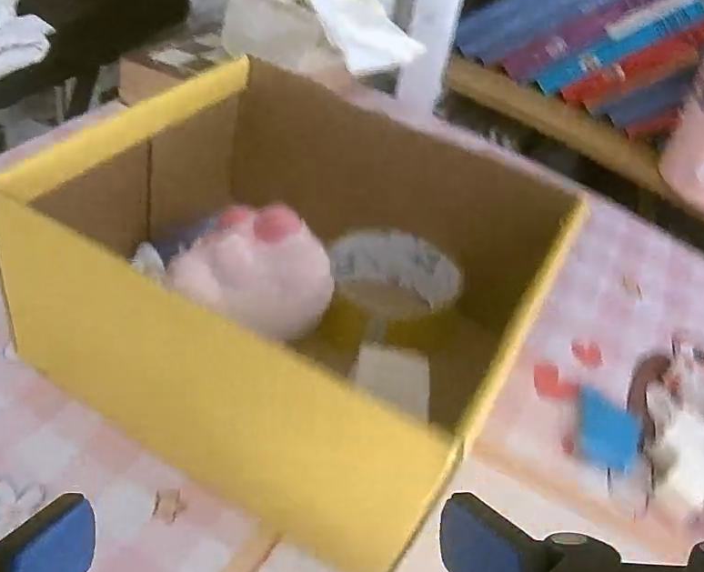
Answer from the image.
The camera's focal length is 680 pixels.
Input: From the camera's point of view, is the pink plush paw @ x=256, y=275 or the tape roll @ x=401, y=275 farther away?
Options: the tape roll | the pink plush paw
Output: the tape roll
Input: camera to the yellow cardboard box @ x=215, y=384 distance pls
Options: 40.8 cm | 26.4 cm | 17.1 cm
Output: 26.4 cm
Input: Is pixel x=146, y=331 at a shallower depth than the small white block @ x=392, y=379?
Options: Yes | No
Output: Yes
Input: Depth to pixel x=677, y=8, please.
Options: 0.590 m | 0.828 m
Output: 0.590 m
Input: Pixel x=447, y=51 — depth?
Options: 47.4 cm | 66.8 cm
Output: 66.8 cm
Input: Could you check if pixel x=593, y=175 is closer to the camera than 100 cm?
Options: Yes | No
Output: Yes
